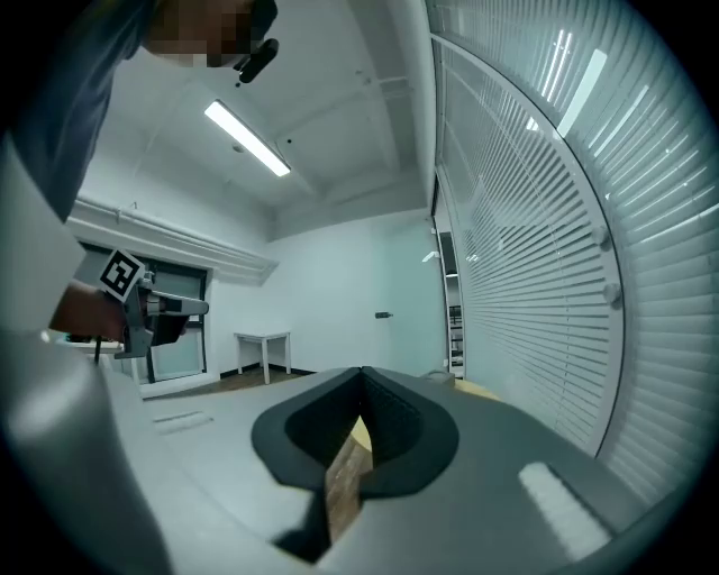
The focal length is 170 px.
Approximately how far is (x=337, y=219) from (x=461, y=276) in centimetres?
214.6

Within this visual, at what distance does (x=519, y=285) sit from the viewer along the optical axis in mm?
483

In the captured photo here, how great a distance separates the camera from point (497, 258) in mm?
637

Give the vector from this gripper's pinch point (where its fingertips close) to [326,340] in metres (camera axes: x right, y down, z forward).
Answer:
(-0.520, 0.795, 2.369)

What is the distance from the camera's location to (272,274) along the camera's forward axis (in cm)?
295.5

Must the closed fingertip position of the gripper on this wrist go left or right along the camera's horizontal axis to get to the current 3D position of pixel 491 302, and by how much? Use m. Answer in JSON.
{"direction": "right", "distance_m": 0.653}

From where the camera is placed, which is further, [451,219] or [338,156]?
[338,156]

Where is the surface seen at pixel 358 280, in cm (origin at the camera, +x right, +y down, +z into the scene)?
(-3.0, -6.8, 237.2)

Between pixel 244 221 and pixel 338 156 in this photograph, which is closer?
pixel 338 156

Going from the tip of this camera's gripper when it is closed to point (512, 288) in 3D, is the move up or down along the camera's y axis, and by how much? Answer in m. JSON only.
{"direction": "up", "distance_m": 0.041}

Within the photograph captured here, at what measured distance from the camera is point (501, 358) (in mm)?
597

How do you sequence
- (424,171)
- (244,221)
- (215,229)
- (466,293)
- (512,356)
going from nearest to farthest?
(512,356) < (466,293) < (424,171) < (215,229) < (244,221)

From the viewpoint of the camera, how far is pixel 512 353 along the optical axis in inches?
20.16

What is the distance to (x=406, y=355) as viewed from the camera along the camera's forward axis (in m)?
2.061

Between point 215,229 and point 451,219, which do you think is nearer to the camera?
point 451,219

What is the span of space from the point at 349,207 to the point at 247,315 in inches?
103.57

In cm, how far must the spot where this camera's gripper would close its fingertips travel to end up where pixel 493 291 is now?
87.1

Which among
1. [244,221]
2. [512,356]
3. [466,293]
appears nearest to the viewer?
[512,356]

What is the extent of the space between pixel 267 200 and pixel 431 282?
3.315 metres

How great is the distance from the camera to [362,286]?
234.8cm

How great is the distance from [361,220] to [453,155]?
5.643 ft

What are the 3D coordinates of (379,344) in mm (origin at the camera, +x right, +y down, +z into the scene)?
(241, 792, 2188)

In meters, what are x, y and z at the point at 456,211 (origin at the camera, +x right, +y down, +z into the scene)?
(0.690, -0.531, 1.076)

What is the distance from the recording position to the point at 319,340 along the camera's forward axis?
251.4cm

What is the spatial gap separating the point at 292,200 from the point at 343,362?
3.103 m

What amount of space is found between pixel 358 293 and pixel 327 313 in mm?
590

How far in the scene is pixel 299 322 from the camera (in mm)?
2671
